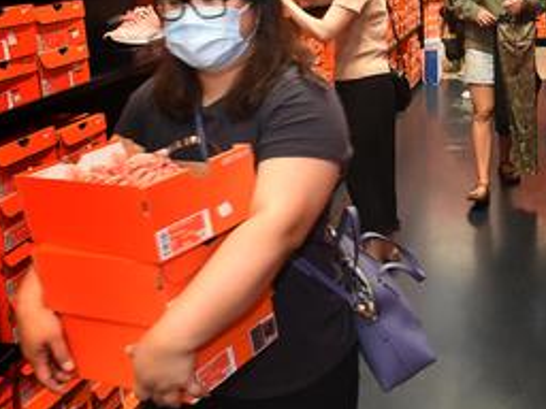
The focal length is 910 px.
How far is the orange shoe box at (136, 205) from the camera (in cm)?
147.2
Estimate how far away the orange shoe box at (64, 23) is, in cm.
276.7
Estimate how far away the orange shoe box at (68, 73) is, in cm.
280.7
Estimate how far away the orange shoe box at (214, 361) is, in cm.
160.4
